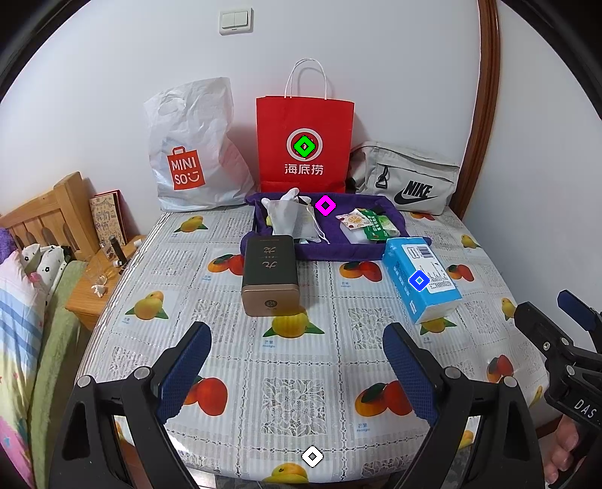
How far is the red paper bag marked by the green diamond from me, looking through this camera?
Maybe 20.0 inches.

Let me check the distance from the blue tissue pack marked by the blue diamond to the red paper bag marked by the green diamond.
Roughly 15.5 inches in a straight line.

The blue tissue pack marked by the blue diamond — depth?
Roughly 13.1 inches from the viewpoint.

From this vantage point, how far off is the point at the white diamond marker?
7.7 inches from the camera.

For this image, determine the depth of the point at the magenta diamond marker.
It's roughly 22.6 inches from the lens.

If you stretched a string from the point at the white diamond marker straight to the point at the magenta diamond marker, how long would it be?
It comes to 20.9 inches.

